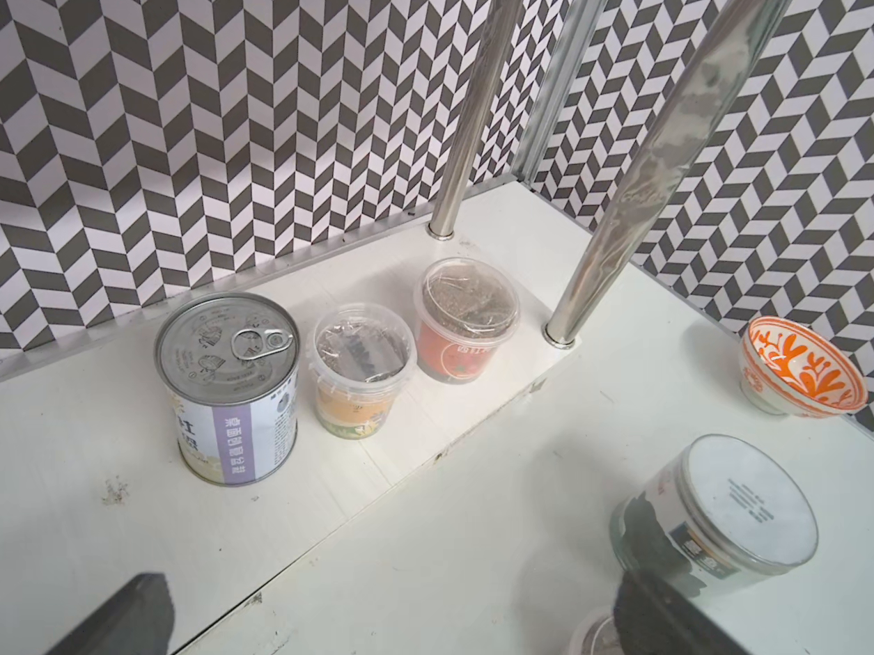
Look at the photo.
Operator: What's your best estimate of how long the silver can at pixel (227,344) is?
A: 11 cm B: 28 cm C: 46 cm D: 17 cm
Robot: A
Operator: I'm wondering whether the silver can at pixel (227,344) is less wide than 4 cm.
A: Yes B: No
Robot: B
Operator: How wide is the white-lidded jar at pixel (361,344), for grasping purposes?
A: 6 cm B: 10 cm
Robot: A
Operator: From this vantage point, how far off is the silver can at pixel (227,344)?
A: 35 cm B: 25 cm
Robot: B
Operator: please estimate depth for the white-lidded jar at pixel (361,344)
A: 29 cm B: 82 cm C: 49 cm
Robot: A
